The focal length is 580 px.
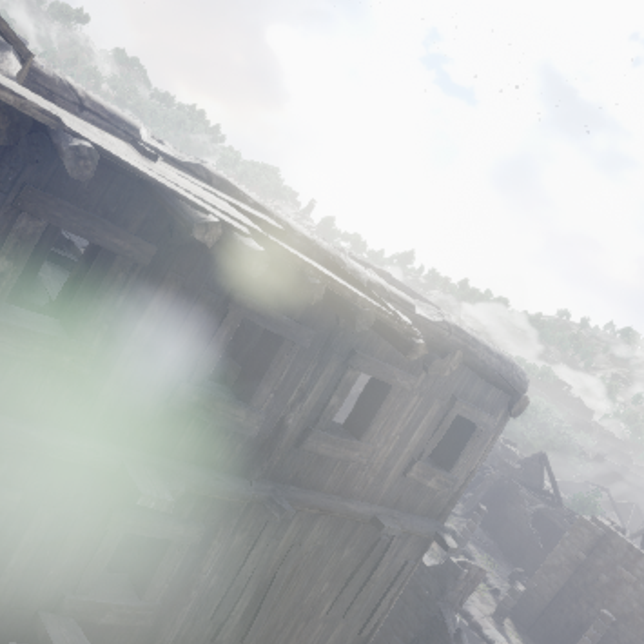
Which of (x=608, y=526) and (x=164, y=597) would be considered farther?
(x=608, y=526)

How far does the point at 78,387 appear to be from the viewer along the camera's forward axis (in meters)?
5.33

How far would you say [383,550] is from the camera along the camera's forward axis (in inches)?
385

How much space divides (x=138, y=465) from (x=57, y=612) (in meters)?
1.95

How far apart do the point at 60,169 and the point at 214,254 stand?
1.75 metres

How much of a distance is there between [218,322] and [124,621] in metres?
3.84

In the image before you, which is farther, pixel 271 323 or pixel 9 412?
pixel 271 323

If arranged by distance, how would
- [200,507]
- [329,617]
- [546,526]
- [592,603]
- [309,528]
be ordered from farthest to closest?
1. [546,526]
2. [592,603]
3. [329,617]
4. [309,528]
5. [200,507]

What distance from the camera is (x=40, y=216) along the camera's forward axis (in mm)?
4461

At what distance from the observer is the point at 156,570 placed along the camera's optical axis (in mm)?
6845

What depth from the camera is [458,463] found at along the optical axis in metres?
9.94

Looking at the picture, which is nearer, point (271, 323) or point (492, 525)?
point (271, 323)

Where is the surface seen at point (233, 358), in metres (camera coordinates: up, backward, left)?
(-0.75, -11.96, 1.91)

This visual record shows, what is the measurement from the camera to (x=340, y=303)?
563 cm

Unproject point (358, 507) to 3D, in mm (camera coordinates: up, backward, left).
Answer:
(-2669, -8733, -445)

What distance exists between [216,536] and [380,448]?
8.77 feet

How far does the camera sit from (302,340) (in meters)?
6.81

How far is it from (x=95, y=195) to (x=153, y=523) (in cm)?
379

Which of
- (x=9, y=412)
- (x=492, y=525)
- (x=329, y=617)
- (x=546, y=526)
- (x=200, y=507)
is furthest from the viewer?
(x=546, y=526)

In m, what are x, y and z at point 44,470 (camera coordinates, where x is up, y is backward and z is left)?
(-1.48, -5.42, 2.76)

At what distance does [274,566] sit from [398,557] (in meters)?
2.73

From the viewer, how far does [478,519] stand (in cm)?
3364

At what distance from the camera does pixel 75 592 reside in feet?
20.3
